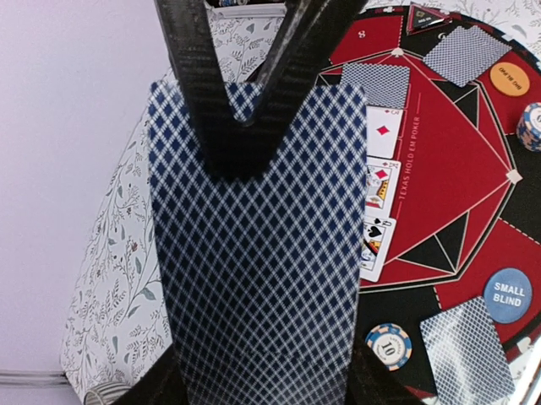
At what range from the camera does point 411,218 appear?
247 millimetres

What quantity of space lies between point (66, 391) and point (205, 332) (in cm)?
74.0

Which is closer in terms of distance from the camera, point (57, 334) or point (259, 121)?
point (259, 121)

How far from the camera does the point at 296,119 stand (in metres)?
0.066

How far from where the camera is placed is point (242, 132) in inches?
2.55

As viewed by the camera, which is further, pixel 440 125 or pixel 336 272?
pixel 440 125

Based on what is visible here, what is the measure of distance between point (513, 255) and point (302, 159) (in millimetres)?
248

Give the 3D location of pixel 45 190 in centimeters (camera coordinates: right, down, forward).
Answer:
(-41.6, -1.5, 42.7)

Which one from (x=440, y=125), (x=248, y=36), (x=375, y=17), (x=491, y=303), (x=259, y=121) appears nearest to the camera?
(x=259, y=121)

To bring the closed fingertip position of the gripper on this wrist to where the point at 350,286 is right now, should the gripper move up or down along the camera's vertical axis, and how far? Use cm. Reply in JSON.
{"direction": "up", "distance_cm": 2.9}

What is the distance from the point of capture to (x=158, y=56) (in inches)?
21.21

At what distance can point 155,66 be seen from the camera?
21.39 inches

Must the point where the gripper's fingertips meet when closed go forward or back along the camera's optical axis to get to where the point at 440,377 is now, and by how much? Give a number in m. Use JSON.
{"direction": "forward", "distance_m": 0.088}

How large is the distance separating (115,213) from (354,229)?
52.7 cm

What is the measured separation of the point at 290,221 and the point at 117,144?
1.877 feet

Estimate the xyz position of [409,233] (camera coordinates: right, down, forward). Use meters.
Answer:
(0.130, 0.032, 0.244)

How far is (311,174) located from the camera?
67 mm

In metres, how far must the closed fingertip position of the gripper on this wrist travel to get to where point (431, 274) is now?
0.194

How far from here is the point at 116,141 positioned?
52.6 centimetres

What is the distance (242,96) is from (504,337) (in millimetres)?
273

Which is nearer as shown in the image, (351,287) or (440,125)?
(351,287)

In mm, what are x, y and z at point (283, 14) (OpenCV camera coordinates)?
(26, -317, 427)

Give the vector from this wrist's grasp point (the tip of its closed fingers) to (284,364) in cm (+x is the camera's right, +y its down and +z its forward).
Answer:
(0.4, -0.5, -2.2)

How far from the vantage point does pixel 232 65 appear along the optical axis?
0.451 meters

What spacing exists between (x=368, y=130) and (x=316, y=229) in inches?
10.14

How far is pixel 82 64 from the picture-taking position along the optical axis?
417 mm

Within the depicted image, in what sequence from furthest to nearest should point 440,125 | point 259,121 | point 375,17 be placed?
point 375,17
point 440,125
point 259,121
